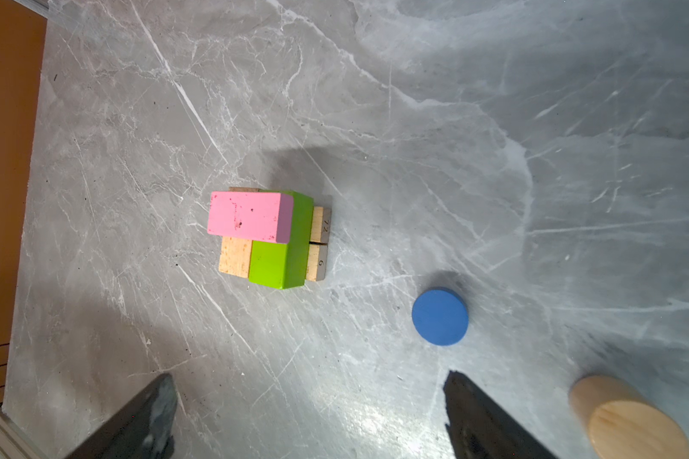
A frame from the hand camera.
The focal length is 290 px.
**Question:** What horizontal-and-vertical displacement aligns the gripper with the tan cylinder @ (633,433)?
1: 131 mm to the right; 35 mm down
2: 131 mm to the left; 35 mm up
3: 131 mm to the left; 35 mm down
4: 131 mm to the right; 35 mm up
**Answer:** 1: 131 mm to the right; 35 mm down

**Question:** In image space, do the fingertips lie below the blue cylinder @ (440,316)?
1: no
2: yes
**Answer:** 2: yes

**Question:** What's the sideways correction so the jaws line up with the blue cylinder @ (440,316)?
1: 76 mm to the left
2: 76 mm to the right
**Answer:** 2: 76 mm to the right

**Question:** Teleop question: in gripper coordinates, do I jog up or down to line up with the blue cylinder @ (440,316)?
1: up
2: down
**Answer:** 2: down

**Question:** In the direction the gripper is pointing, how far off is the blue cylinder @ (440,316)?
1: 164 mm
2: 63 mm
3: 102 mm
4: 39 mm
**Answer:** 2: 63 mm

